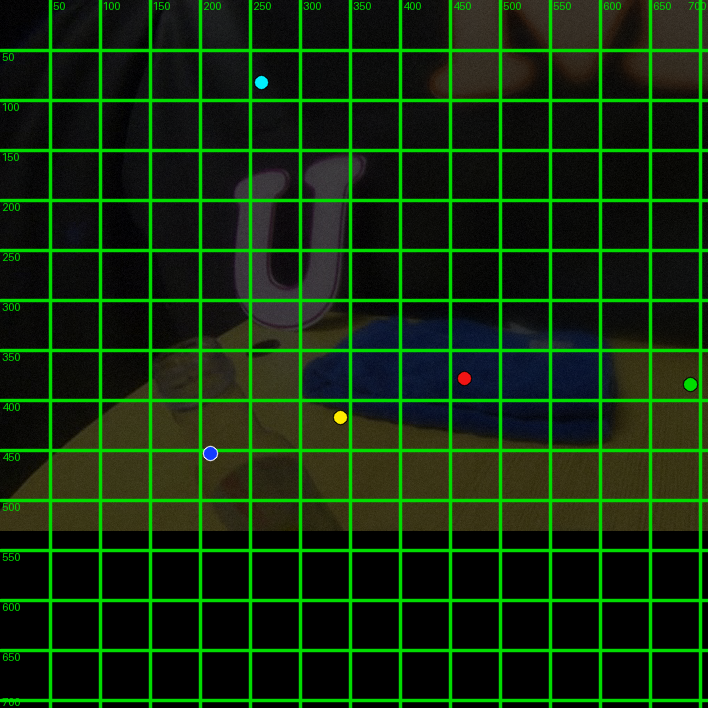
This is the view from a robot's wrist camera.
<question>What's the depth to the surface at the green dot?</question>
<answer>35.2 cm.</answer>
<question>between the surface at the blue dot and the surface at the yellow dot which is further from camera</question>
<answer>The surface at the yellow dot.</answer>
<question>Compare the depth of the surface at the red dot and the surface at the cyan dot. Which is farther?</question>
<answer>The surface at the cyan dot.</answer>
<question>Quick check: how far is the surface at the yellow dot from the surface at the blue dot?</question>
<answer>28.7 cm.</answer>
